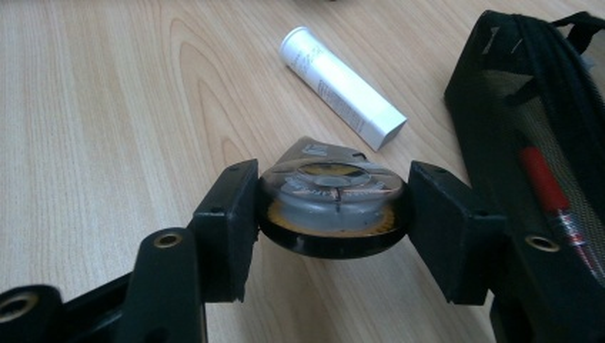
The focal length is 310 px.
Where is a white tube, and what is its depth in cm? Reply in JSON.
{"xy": [343, 86], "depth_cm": 17.9}
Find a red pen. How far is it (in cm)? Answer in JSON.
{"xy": [545, 183], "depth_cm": 16.8}
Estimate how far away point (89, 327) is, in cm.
6.2
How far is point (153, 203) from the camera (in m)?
0.16
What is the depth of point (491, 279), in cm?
7.2
